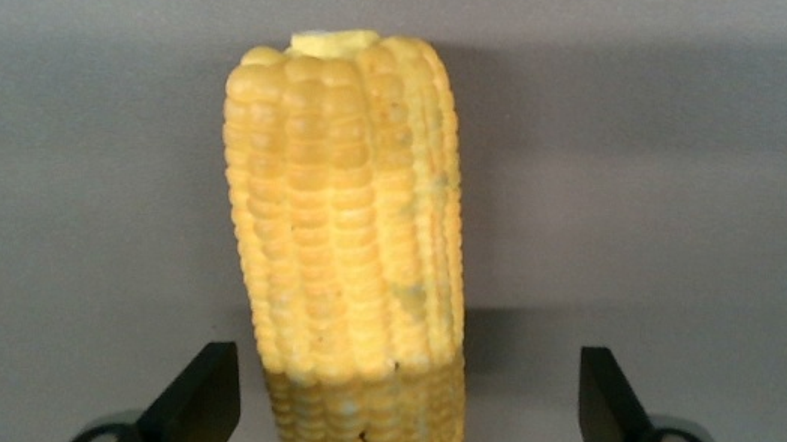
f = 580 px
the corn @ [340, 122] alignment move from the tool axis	left: 10mm and up: 71mm
